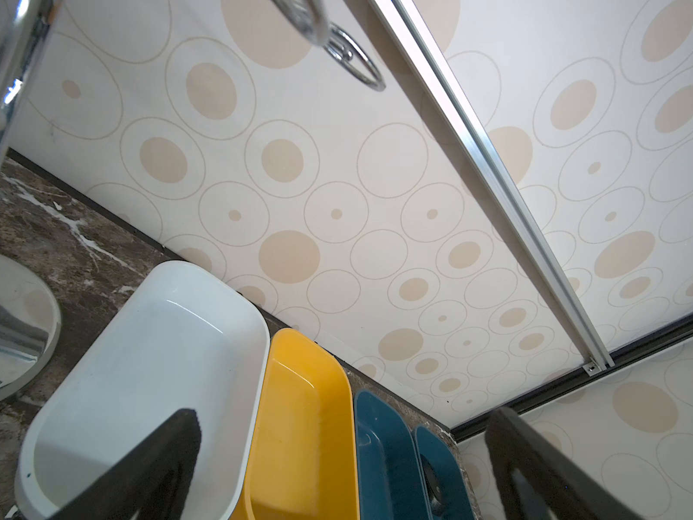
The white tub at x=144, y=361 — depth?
Approximately 317 mm
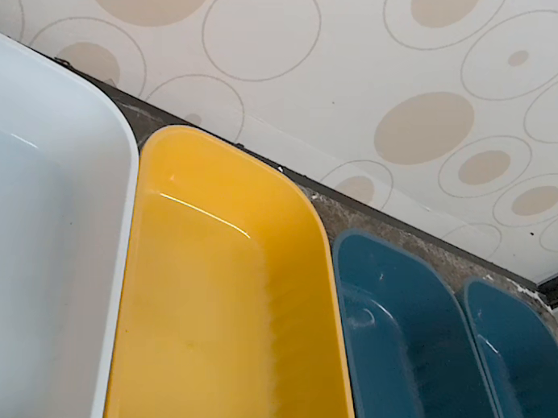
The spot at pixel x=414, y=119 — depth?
Approximately 578 mm
